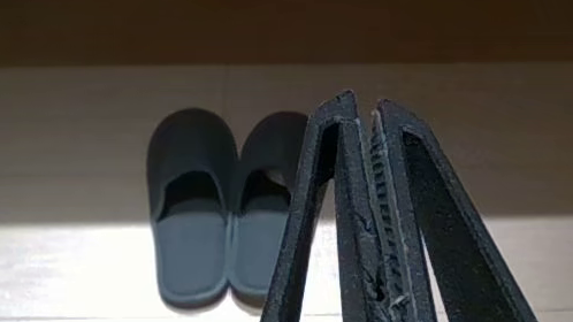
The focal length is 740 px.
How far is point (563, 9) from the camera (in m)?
1.122
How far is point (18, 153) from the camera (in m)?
0.937
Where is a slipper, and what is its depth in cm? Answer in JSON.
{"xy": [191, 148], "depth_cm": 86.8}
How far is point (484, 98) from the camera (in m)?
1.003
